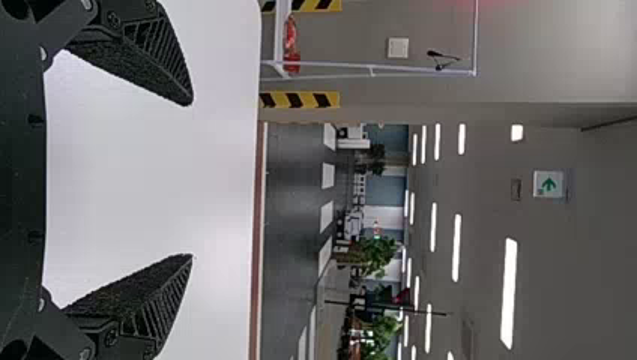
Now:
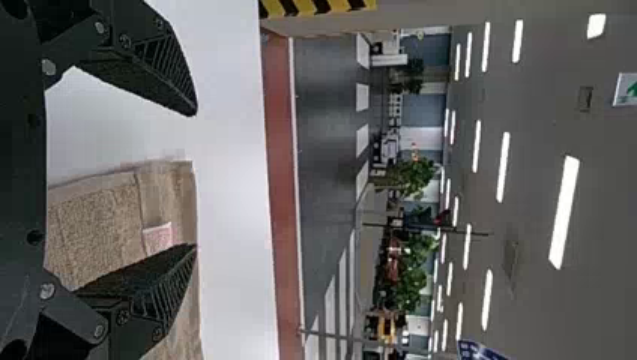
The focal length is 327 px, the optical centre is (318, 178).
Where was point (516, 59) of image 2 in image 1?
[461, 151]
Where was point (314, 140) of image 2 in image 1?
[281, 213]
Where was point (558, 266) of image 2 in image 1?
[509, 346]
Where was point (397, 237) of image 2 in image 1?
[359, 318]
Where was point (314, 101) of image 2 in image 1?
[284, 176]
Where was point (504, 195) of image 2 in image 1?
[458, 275]
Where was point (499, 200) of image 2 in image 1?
[455, 279]
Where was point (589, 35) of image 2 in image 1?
[513, 138]
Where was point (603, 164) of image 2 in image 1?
[535, 246]
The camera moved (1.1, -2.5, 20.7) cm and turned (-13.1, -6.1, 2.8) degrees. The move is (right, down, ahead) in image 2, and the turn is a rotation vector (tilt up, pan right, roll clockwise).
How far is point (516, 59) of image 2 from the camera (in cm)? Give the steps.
In image 1: (461, 151)
Lens distortion: small
With the camera's turn undone = (461, 151) rotated by (13.1, 6.1, -2.8) degrees = (510, 60)
Disparity in x = 510 - 516 = -6 px, too small to triangulate
Depth by eye: about 526.3 cm
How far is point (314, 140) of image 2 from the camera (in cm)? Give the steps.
In image 1: (281, 213)
Lens distortion: small
With the camera's turn undone = (281, 213) rotated by (13.1, 6.1, -2.8) degrees = (316, 139)
Disparity in x = 316 - 314 = 2 px, too small to triangulate
Depth by eye: about 372.6 cm
